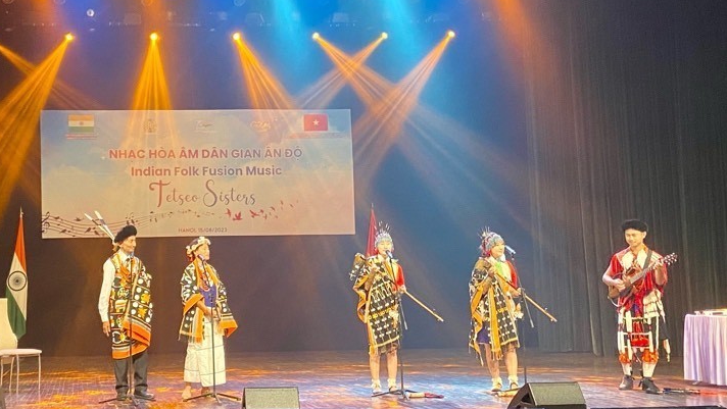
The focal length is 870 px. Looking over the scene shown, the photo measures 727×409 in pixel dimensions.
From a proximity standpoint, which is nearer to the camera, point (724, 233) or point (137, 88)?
point (724, 233)

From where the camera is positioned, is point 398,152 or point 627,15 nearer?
point 627,15

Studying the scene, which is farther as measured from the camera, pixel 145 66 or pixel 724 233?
pixel 145 66

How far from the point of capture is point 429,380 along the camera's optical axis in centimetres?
888

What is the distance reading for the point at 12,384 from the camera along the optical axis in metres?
9.29

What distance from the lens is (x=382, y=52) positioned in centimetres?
1332

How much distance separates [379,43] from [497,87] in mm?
1963

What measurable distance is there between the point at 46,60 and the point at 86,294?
11.3 feet

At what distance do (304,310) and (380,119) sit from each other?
10.2ft

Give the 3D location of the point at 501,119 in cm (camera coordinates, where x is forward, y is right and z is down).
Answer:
(1349, 215, -132)

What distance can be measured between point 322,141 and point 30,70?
4.32m

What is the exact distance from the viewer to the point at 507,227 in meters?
13.5

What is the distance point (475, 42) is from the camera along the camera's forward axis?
530 inches

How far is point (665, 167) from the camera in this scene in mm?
11094

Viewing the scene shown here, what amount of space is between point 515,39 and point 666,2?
2.80 m

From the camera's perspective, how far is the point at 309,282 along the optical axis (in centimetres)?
1304

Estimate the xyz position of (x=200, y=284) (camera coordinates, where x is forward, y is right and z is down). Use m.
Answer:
(7.40, -1.38, 0.68)

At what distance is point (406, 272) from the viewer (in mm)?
13257

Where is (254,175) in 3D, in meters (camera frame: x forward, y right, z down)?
(12.53, -1.56, -0.41)

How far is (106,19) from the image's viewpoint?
1208cm

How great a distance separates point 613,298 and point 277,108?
662cm
